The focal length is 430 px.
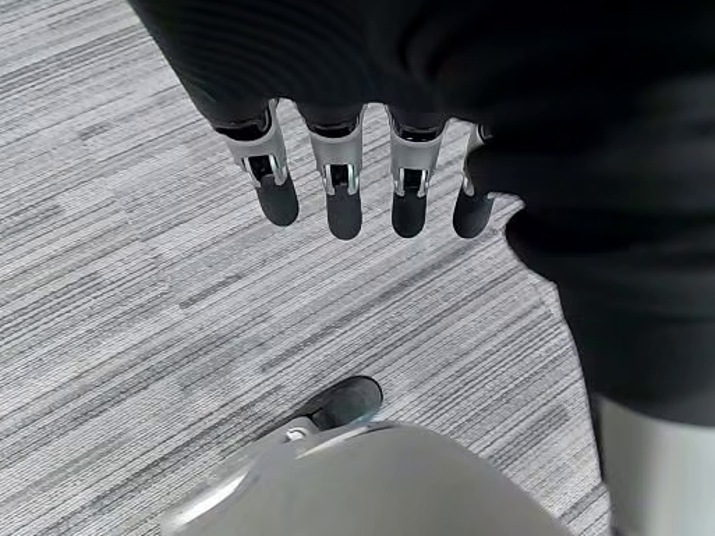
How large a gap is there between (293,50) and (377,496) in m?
0.110

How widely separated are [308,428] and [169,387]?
17.8cm

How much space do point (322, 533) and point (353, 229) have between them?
11.1 cm

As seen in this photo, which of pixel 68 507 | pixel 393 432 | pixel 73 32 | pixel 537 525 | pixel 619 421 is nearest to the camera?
pixel 619 421

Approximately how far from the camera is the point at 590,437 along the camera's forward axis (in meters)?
0.540

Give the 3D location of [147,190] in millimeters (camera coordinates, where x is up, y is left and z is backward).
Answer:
(98, 268, -582)

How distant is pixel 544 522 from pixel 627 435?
0.055 meters

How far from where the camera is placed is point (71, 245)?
0.559 meters

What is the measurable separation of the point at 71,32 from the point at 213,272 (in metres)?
0.381

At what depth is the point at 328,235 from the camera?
571 mm

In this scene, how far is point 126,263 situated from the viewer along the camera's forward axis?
0.556 meters

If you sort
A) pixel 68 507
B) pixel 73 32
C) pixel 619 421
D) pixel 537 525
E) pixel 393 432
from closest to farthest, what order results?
pixel 619 421 → pixel 537 525 → pixel 393 432 → pixel 68 507 → pixel 73 32

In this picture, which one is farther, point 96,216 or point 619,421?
point 96,216

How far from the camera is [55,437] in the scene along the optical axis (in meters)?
0.504

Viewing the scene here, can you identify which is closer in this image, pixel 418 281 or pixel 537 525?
pixel 537 525

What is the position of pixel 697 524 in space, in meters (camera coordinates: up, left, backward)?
(-0.042, -0.056, -0.066)

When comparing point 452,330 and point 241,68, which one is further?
point 452,330

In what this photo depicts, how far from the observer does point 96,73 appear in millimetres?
617

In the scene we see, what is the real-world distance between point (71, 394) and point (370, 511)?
1.757ft

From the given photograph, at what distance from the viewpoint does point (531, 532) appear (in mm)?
98

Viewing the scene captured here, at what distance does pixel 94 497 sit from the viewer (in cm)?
49.3

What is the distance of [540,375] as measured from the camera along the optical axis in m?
0.552

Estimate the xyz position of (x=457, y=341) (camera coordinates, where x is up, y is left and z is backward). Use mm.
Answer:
(-96, -130, -552)
